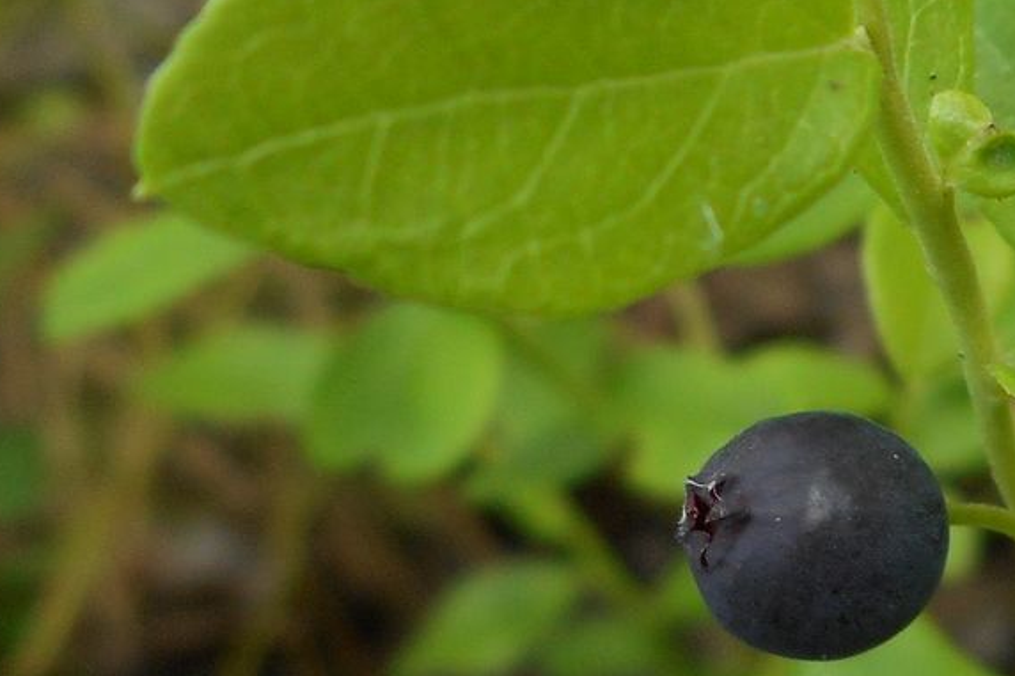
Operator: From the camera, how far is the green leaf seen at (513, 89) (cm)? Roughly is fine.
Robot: 8
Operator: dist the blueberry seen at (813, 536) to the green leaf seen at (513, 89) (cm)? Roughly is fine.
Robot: 2
